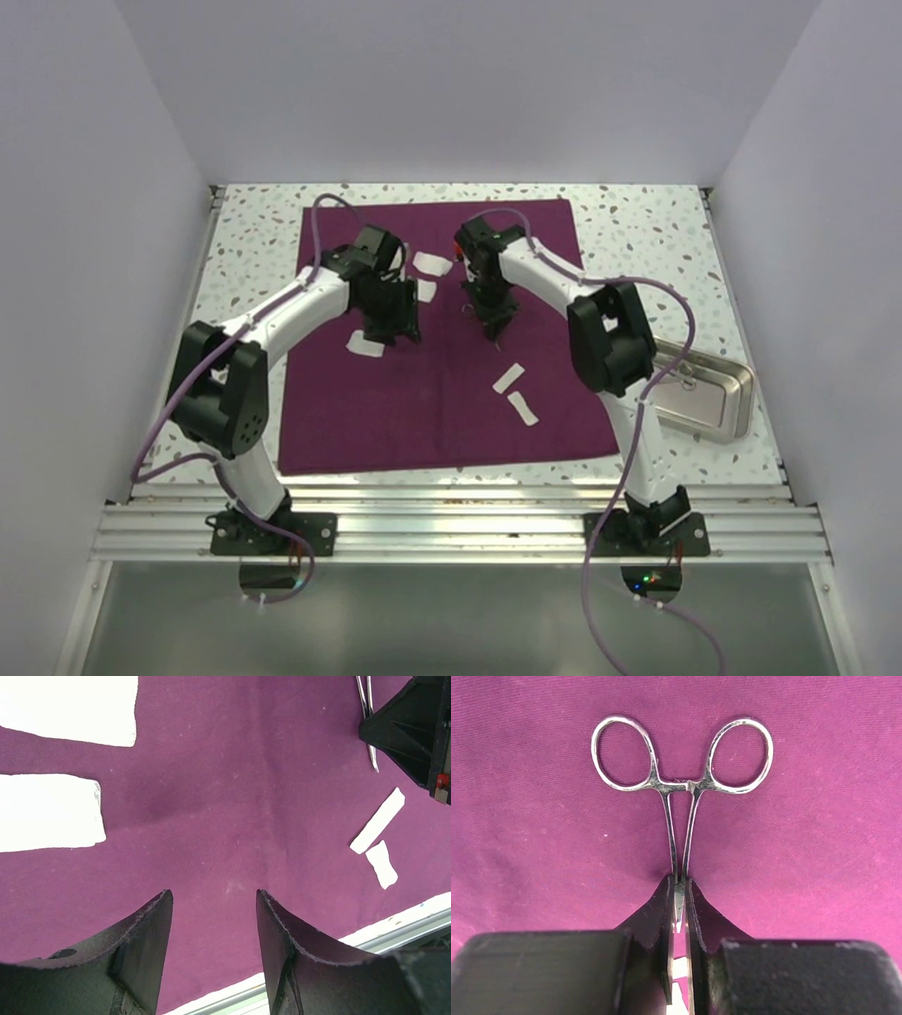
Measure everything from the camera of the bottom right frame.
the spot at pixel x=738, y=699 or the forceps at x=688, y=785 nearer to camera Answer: the spot at pixel x=738, y=699
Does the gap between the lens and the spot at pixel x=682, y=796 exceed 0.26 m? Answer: no
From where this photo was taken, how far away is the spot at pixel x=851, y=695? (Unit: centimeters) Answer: 8.7 cm
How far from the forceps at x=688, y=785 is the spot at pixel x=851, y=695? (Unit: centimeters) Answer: 6.1 cm
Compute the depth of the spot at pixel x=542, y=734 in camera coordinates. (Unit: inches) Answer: 3.8 in
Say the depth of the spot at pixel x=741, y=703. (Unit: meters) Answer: 0.090 m
